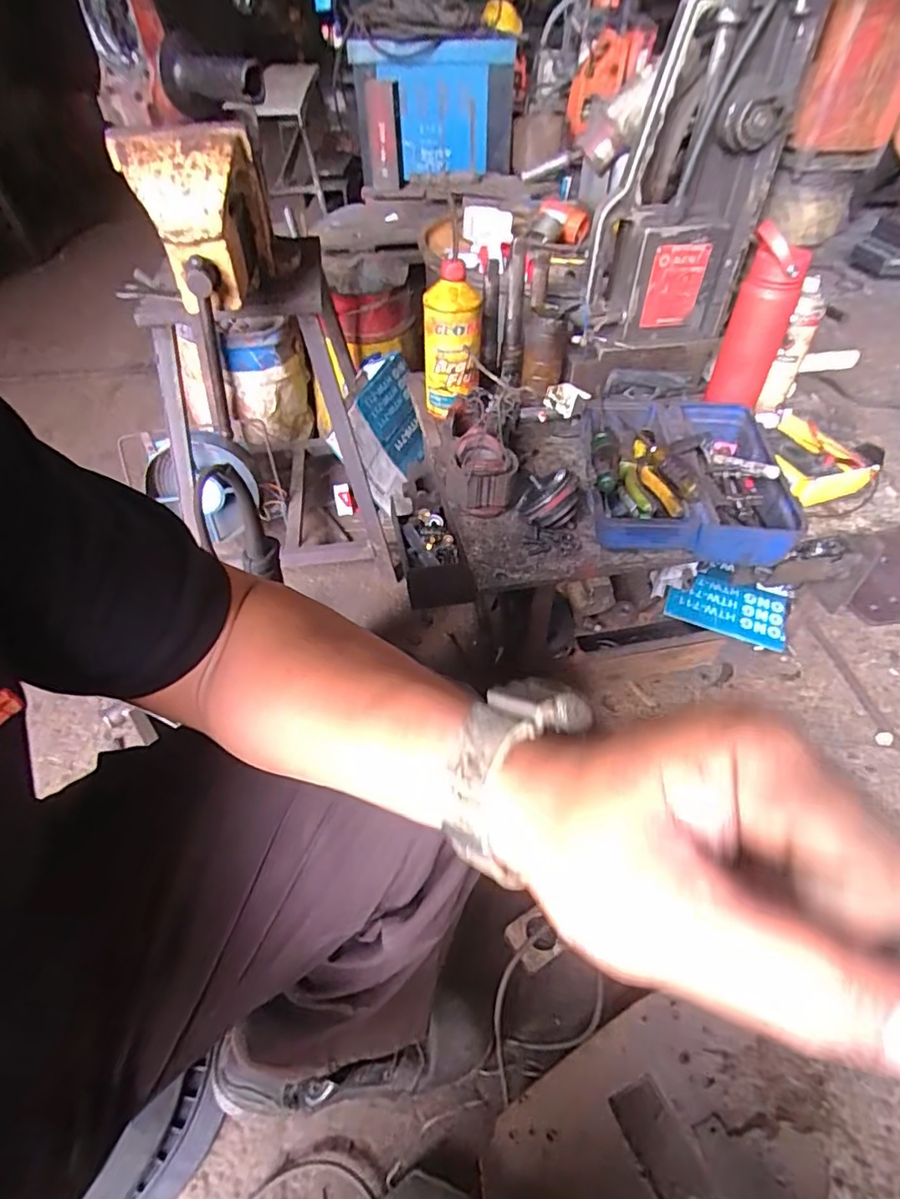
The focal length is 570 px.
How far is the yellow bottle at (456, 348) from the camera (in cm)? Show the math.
Endpoints: (446, 258), (446, 418)
Actual size: about 23.6 cm
Apparent size = 418 - 258 = 160 px
Distance = focal length * actual size / apparent size = 570 * 23.6 / 160 = 84.1 cm
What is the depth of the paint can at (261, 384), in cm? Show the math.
Endpoints: (261, 317), (276, 449)
Actual size: about 28.5 cm
Apparent size = sqrt((276 - 261)^2 + (449 - 317)^2) = 133 px
Distance = focal length * actual size / apparent size = 570 * 28.5 / 133 = 122.1 cm
